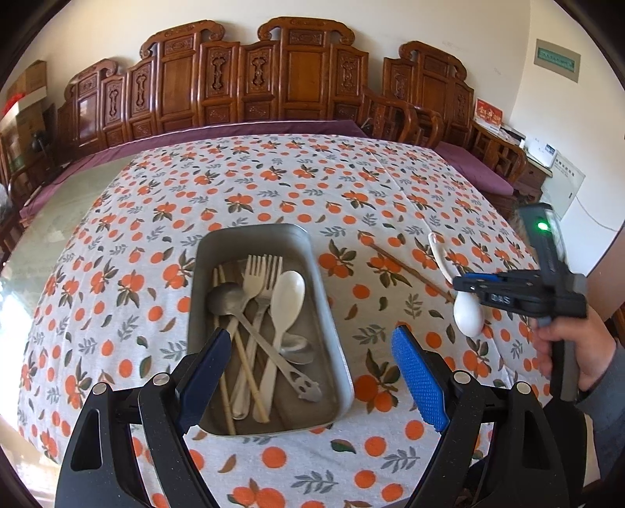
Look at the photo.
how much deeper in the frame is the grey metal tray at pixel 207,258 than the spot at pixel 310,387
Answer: ~6.0 cm
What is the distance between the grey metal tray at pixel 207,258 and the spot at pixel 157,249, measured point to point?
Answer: ~11.7 cm
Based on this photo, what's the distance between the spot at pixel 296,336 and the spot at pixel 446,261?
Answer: ~25.9 cm
